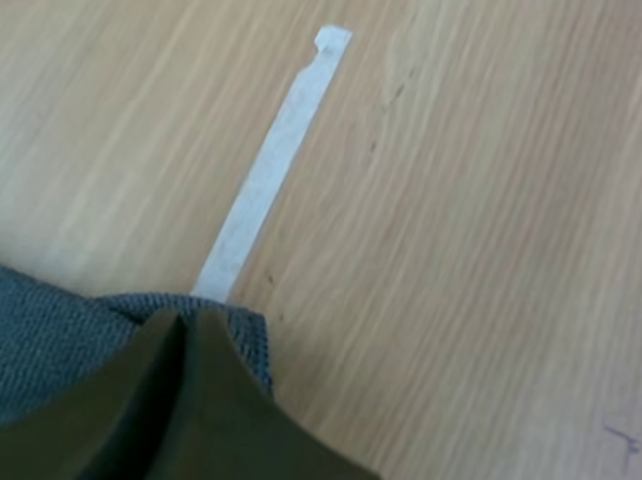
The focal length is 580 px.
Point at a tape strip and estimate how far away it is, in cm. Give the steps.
Position in the image: (221, 271)
Opposite edges: (207, 299), (337, 27)
Size in pixels = sqrt((337 - 207)^2 + (299 - 27)^2) = 301 px
Physical size: about 10.9 cm
Distance from the camera = focal length * physical size / size in pixels = 580 * 10.9 / 301 = 21.0 cm
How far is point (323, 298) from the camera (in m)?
0.185
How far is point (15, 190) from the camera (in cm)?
20.9
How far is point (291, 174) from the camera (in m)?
0.199
